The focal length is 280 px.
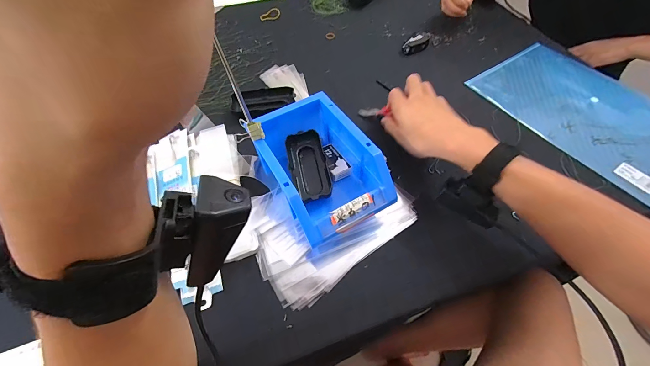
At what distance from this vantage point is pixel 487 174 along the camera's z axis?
30.6cm

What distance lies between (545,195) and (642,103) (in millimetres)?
478

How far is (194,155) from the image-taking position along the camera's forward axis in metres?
0.42

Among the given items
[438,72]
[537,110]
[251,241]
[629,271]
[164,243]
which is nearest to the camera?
[164,243]

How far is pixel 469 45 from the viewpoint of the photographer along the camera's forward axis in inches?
25.01

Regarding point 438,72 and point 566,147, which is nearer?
point 566,147

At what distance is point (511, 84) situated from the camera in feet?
1.78

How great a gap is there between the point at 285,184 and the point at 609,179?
48.4 centimetres

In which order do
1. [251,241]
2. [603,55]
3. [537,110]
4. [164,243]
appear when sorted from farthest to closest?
[603,55]
[537,110]
[251,241]
[164,243]

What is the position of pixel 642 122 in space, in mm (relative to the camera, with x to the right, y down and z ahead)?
(566, -108, 501)

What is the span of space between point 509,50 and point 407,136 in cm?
46.2

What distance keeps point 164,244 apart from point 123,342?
0.190ft

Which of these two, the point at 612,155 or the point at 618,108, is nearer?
the point at 612,155

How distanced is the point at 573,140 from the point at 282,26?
638mm

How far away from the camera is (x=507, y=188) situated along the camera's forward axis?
0.30 meters

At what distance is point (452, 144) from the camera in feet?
1.08

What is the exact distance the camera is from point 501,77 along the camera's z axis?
21.68 inches

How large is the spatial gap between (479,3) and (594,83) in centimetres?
33.2

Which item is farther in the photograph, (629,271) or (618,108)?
(618,108)

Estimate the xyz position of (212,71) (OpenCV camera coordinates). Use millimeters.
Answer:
(-233, -231, 579)

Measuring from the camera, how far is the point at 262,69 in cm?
58.1

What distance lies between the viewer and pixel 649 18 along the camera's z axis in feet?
2.16

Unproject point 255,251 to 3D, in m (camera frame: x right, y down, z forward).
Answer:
(-0.091, 0.089, 0.365)
